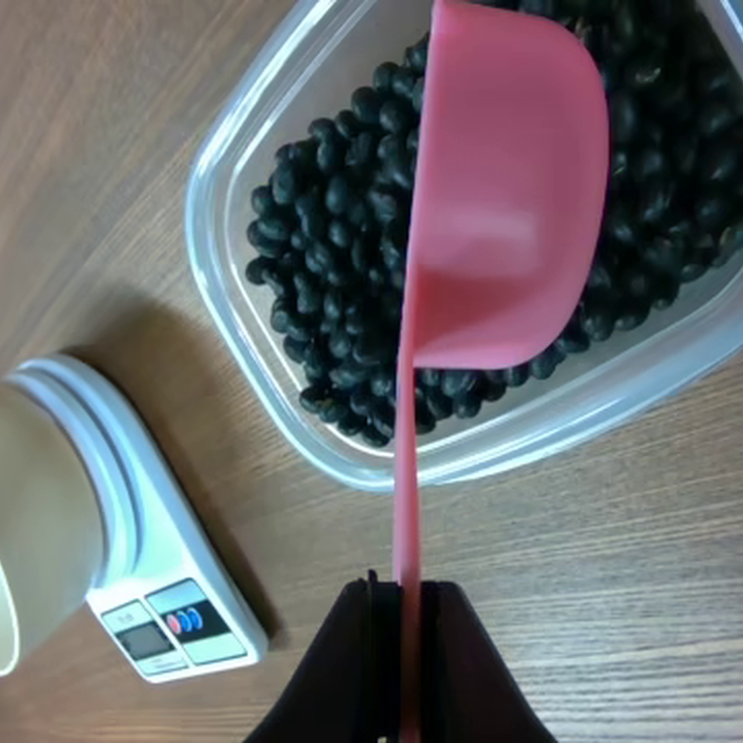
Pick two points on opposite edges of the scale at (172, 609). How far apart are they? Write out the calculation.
Physical span ≈ 21.4 cm
Edges: (28, 361), (206, 671)
Span in pixels = sqrt((206 - 28)^2 + (671 - 361)^2) = 357 px
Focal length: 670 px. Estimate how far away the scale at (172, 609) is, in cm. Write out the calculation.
Depth = focal length * physical span / span in pixels = 670 * 21.4 / 357 = 40.2 cm
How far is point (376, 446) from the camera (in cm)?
19.9
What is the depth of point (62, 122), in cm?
34.4
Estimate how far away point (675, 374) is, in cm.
13.6
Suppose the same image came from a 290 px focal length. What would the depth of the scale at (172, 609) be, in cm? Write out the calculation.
Depth = focal length * physical span / span in pixels = 290 * 21.4 / 357 = 17.4 cm
